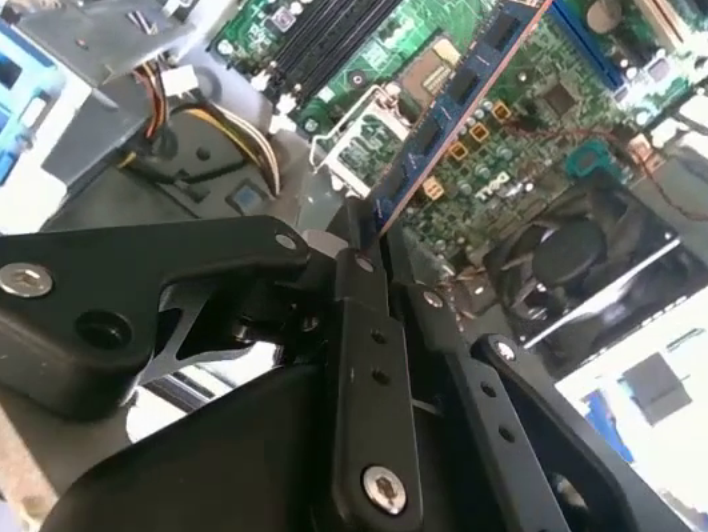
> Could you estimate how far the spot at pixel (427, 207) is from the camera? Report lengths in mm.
Looks like 381 millimeters.
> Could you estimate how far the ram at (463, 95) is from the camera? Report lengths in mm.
Looks like 138 millimeters.
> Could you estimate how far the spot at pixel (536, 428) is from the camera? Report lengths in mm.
Looks like 99 millimeters.
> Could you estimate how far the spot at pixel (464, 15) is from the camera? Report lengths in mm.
Looks like 314 millimeters.
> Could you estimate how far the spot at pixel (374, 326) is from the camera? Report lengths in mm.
Looks like 93 millimeters.
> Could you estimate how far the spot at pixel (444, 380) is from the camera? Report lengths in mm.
Looks like 92 millimeters.
